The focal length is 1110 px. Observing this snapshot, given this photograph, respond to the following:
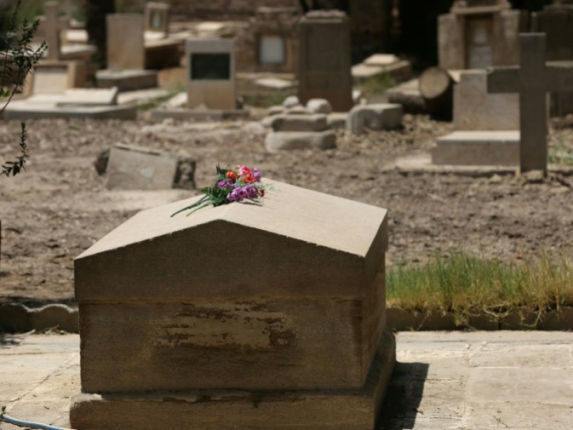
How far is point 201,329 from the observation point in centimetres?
462

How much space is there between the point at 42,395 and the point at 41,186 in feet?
25.3

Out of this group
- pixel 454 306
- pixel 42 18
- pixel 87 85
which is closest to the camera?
pixel 454 306

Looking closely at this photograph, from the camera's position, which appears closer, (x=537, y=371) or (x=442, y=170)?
(x=537, y=371)

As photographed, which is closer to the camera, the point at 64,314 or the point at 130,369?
the point at 130,369

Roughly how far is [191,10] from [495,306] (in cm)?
2841

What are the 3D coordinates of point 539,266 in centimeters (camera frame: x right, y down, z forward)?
(164, 33, 719)

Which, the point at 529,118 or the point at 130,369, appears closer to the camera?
the point at 130,369

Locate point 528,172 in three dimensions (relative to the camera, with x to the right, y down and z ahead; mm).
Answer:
(2601, -458, 11946)

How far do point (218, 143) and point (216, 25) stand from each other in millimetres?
16243

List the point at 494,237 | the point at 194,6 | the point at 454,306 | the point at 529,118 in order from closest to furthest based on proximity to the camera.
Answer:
the point at 454,306 < the point at 494,237 < the point at 529,118 < the point at 194,6

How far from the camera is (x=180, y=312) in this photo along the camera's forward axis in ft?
15.1

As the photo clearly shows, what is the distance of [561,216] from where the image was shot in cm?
1006

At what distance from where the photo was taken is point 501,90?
12087mm

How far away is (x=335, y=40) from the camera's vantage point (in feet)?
63.7

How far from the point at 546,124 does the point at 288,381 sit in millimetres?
7973

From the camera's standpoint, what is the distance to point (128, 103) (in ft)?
73.2

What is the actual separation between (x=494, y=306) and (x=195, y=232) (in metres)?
2.39

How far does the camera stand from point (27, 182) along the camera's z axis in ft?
42.5

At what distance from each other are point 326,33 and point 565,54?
14.6 ft

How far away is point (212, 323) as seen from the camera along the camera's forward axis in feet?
15.1

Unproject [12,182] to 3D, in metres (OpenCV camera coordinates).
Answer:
(-3.19, -0.38, 12.94)

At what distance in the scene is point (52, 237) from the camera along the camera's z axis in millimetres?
9866
